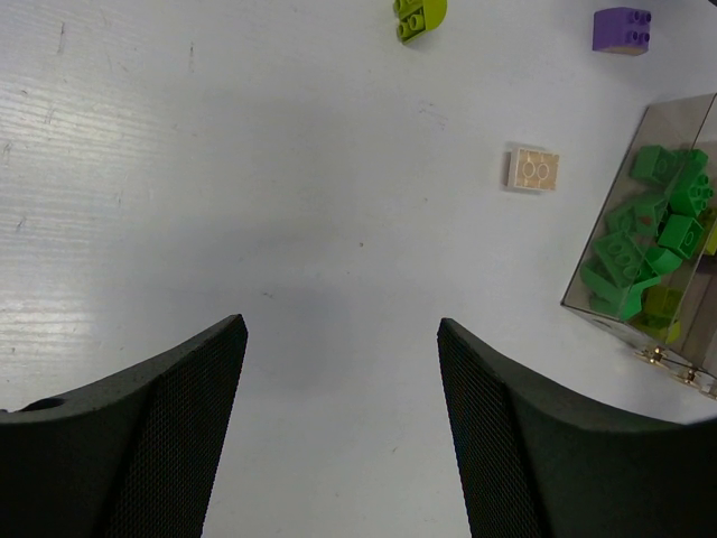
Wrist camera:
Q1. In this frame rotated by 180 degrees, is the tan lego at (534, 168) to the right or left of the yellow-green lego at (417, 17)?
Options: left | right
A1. left

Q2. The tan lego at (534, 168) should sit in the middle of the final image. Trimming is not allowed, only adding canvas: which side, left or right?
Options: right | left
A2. right

